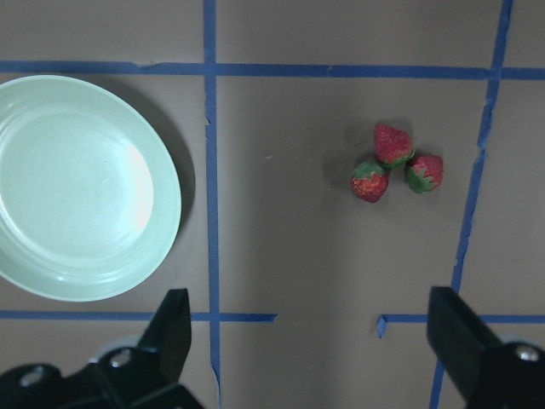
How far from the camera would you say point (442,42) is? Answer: 326 mm.
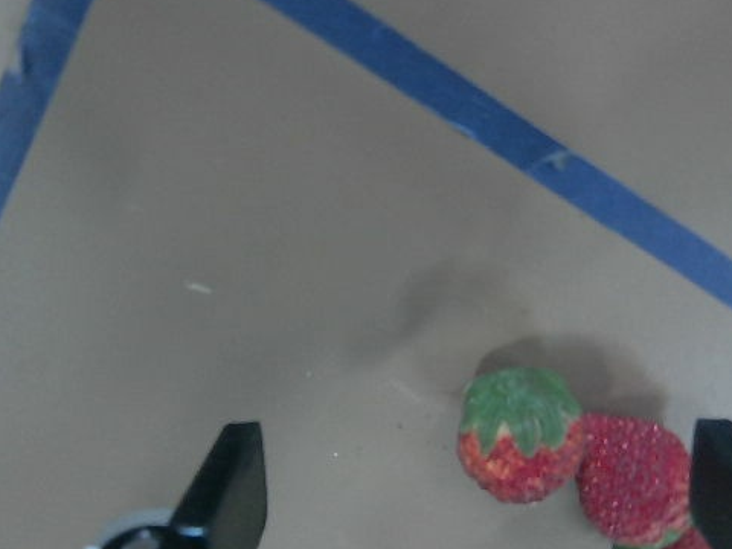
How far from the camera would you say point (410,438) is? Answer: 199 mm.
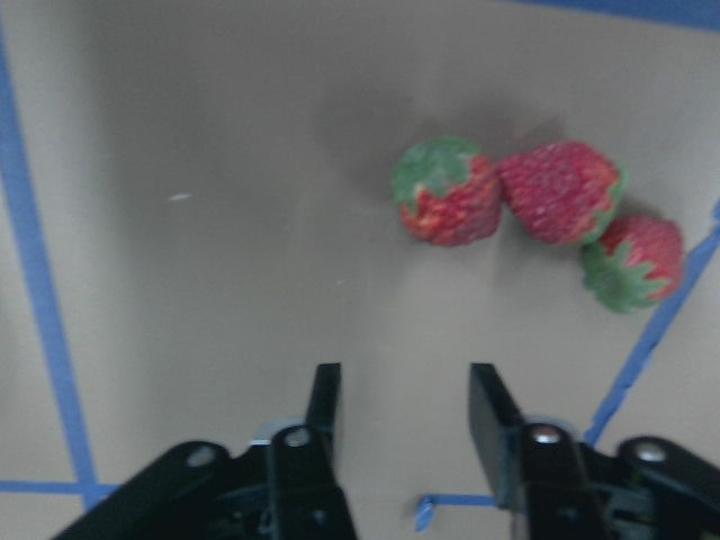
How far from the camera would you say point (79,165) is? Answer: 165 mm.
